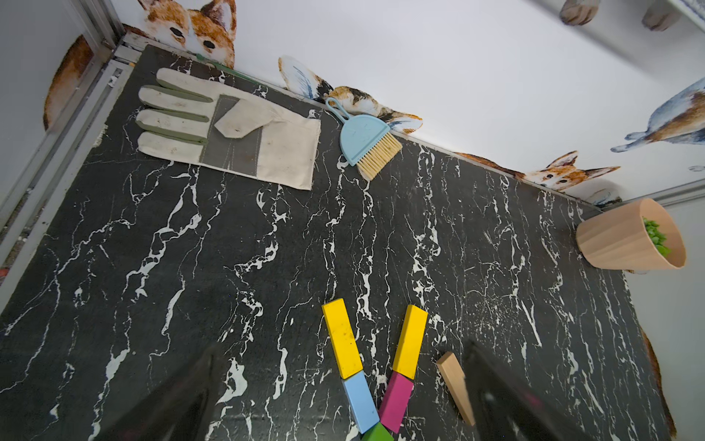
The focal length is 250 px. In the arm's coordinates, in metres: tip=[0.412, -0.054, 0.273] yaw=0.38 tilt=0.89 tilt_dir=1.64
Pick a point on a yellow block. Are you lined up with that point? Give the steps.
Yellow block: pixel (334, 309)
Where the gripper would land if it went straight down: (275, 327)
Gap right in the image ≈ 0.075 m
Gap up in the image ≈ 0.021 m
Image right, in the arm's axes = (cos(yaw), sin(yaw)) = (cos(0.38), sin(0.38)) = (0.929, 0.371)
Image up, in the arm's axes = (-sin(yaw), cos(yaw)) = (-0.371, 0.929)
Move = gap right × image right + gap up × image up = 0.075 × (0.929, 0.371) + 0.021 × (-0.371, 0.929) = (0.062, 0.047) m
New position = tip + move = (0.412, -0.054) + (0.062, 0.047) = (0.474, -0.007) m
Length of the move = √(0.062² + 0.047²) = 0.078 m
Lined up (within 0.02 m)? 0.078 ≥ 0.02, so no
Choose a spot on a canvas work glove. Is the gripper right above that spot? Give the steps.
Canvas work glove: pixel (211, 126)
Where the gripper would land if it went straight down: (275, 327)
Gap right in the image ≈ -0.117 m
Gap up in the image ≈ 0.258 m
Image right, in the arm's axes = (cos(yaw), sin(yaw)) = (cos(0.38), sin(0.38)) = (0.929, 0.371)
Image up, in the arm's axes = (-sin(yaw), cos(yaw)) = (-0.371, 0.929)
Move = gap right × image right + gap up × image up = -0.117 × (0.929, 0.371) + 0.258 × (-0.371, 0.929) = (-0.204, 0.196) m
New position = tip + move = (0.412, -0.054) + (-0.204, 0.196) = (0.208, 0.142) m
Length of the move = √((-0.204)² + 0.196²) = 0.283 m
Lined up (within 0.02 m)? 0.283 ≥ 0.02, so no
